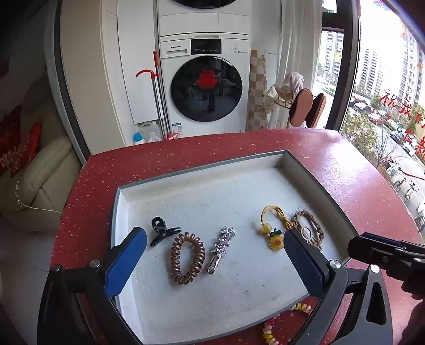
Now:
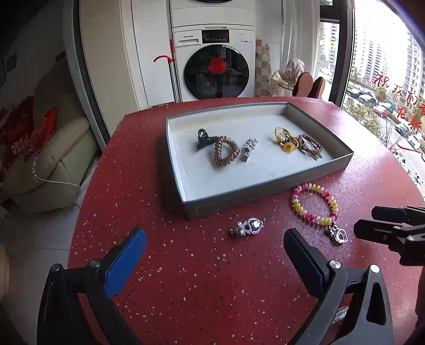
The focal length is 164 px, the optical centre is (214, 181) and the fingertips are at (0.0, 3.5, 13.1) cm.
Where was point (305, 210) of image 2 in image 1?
[277, 340]
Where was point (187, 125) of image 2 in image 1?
[145, 195]
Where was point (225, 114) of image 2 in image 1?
[196, 177]
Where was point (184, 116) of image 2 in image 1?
[141, 184]
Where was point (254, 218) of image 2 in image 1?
out of view
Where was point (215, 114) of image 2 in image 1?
[183, 178]
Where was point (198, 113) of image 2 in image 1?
[159, 179]
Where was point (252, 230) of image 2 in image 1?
out of view
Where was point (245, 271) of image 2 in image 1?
out of view
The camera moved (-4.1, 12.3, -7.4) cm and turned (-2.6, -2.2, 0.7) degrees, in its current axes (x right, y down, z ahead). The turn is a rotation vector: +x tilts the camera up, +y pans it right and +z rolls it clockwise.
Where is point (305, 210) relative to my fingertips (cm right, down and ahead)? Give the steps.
Same point in image 1: (277, 340)
Lens distortion: too large to triangulate
Estimated depth ≈ 17.4 cm
Right of the camera ≈ 10.9 cm
Down from the camera ≈ 3.5 cm
From the fingertips = (right, down, depth) - fingertips = (10.9, 3.5, 17.4) - (0.0, 3.5, 13.1) = (10.9, 0.0, 4.3) cm
Between the fingers? no
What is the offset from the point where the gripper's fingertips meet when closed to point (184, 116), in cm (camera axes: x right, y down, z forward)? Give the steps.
Same point in image 1: (141, 184)
Lens distortion: too large to triangulate
Estimated depth ≈ 29.9 cm
Right of the camera ≈ -5.9 cm
Down from the camera ≈ -12.8 cm
From the fingertips = (right, down, depth) - fingertips = (-5.9, -12.8, 29.9) - (0.0, 3.5, 13.1) = (-5.9, -16.3, 16.8) cm
Between the fingers? no
